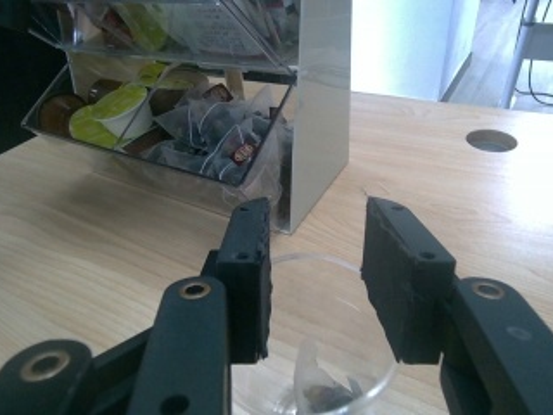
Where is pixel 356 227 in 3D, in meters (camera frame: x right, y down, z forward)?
(0.067, 0.017, 0.312)

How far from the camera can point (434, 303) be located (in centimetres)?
7.7

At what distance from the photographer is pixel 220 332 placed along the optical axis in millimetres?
61

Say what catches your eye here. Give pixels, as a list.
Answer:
- tea bag (318, 393)
- clear plastic cup (327, 344)

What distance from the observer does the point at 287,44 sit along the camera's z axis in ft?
0.816

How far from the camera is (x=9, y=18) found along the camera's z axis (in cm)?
25.9

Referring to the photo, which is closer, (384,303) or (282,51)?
(384,303)

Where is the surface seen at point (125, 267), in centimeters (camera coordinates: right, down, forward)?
(-12.1, 4.8, 30.4)

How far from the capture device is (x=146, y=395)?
1.94 inches

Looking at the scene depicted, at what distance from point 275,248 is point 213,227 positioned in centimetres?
6.3

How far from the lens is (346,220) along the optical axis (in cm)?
32.0

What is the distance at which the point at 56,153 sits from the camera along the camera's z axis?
47.8 centimetres

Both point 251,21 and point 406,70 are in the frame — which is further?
point 406,70

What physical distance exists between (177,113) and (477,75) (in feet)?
7.391

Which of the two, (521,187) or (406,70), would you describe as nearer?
(521,187)

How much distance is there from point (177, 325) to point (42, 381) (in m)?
0.019

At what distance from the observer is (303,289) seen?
0.267 metres

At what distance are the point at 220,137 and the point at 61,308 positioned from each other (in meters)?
0.175
